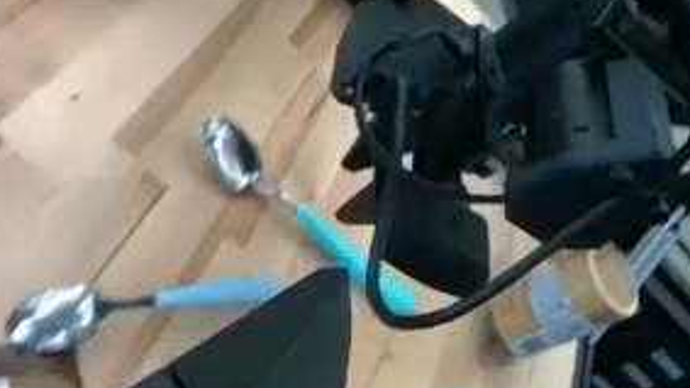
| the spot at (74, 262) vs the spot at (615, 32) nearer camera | The spot at (615, 32). |
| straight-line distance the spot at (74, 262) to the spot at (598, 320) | 0.346 m. |
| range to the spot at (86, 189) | 0.449 m. |
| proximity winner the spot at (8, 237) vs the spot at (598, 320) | The spot at (8, 237). |
